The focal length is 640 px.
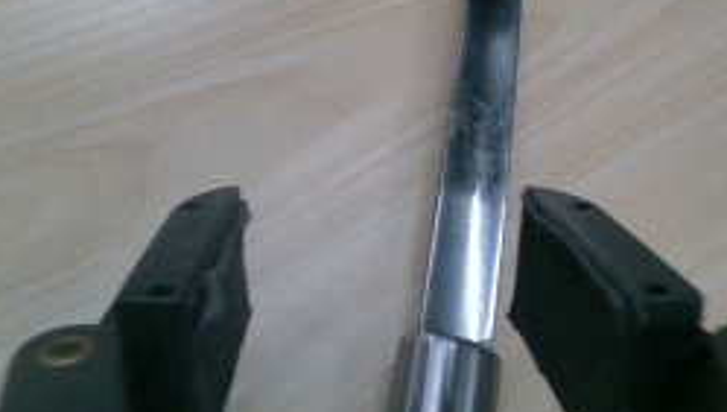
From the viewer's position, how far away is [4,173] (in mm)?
150

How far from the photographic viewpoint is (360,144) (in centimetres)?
17.3

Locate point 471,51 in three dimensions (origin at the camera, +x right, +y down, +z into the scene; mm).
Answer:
(31, -46, 188)

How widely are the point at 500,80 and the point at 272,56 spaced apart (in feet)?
0.215

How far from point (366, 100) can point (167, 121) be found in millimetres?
55

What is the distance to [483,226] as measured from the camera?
15.9cm

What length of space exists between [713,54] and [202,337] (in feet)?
0.672

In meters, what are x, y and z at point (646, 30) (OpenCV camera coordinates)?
(0.093, -0.058, 0.214)

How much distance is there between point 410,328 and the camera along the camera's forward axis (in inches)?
5.93

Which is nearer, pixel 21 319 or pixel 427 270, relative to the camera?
pixel 21 319

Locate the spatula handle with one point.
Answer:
(468, 226)

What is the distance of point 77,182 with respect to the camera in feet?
0.500

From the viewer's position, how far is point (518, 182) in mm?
176

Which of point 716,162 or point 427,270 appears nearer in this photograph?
point 427,270

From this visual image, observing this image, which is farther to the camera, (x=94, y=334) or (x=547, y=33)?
(x=547, y=33)

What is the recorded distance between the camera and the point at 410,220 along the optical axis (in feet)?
0.539

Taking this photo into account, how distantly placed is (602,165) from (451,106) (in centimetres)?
4.6

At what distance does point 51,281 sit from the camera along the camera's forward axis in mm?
140
